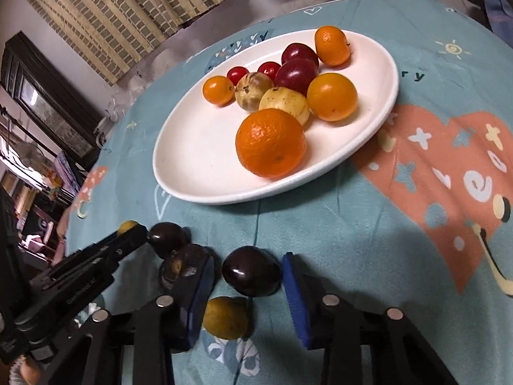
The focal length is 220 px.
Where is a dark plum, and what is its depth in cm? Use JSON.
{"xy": [251, 271], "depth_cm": 11.1}
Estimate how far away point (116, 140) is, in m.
0.463
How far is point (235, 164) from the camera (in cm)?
18.6
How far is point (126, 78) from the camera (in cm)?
103.4
